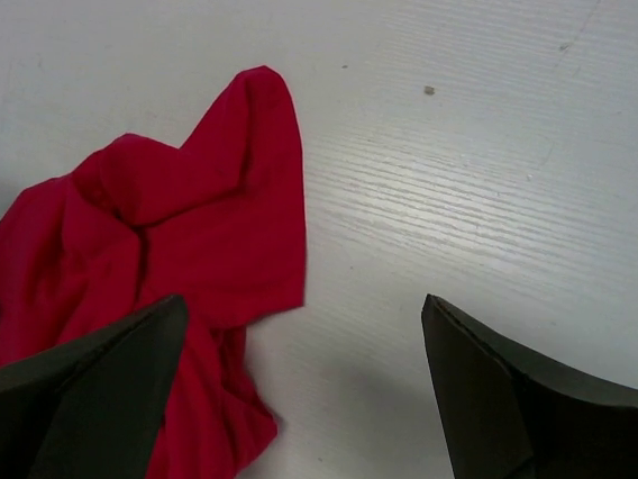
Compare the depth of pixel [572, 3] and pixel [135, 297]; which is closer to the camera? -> pixel [572, 3]
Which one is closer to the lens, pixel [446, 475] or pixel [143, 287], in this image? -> pixel [446, 475]
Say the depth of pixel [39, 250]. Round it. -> 28 cm
